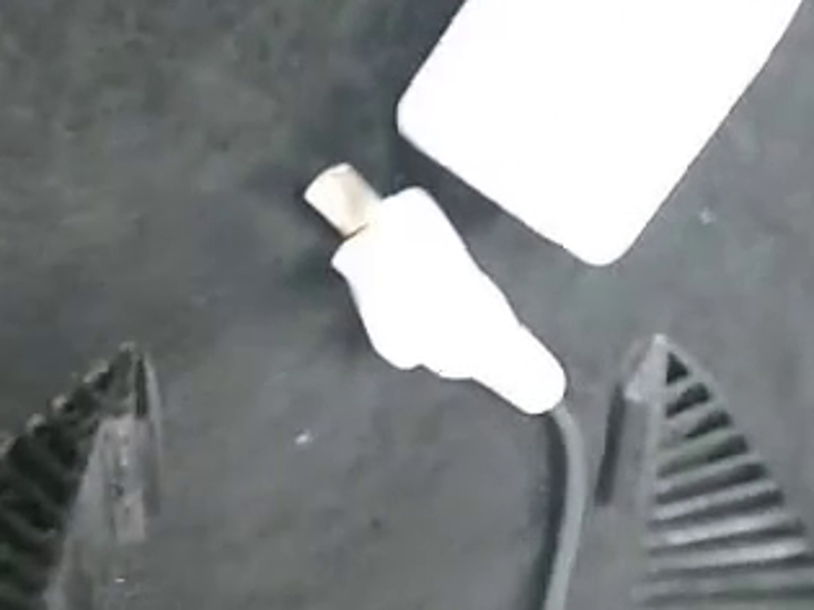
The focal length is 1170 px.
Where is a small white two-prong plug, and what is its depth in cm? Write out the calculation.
Position in the image: (427, 295)
Edge pixels: (371, 340), (474, 262)
Size in pixels = sqrt((474 - 371)^2 + (340 - 262)^2) = 129 px
Physical size ≈ 1.8 cm
Depth = focal length * physical size / size in pixels = 1170 * 1.8 / 129 = 16.3 cm
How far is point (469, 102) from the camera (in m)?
0.144
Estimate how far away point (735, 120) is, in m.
0.175
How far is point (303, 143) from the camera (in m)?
0.154
